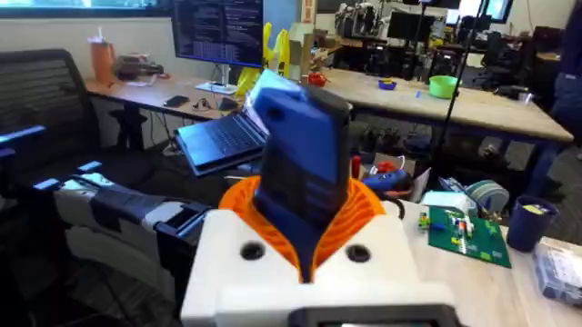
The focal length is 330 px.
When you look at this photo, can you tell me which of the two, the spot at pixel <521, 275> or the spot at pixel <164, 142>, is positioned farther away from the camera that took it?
the spot at pixel <164, 142>
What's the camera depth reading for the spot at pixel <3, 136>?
about 98 cm
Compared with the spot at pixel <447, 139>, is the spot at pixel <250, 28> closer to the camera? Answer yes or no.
yes
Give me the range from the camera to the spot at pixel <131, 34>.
about 243 cm
